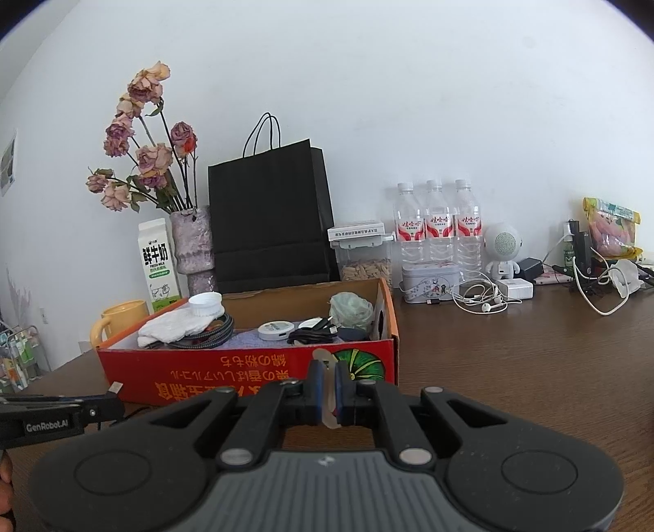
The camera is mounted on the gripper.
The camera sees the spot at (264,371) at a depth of 246 mm.
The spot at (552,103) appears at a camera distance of 474 mm.
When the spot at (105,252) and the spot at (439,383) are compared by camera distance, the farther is the spot at (105,252).
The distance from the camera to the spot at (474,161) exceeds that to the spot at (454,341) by 202 mm.
